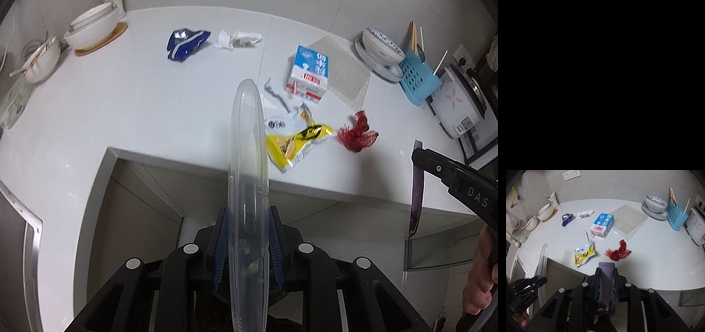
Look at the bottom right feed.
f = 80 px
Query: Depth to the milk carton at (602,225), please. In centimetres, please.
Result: 29.2 centimetres.
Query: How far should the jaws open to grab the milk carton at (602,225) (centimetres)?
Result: 7.5 centimetres.
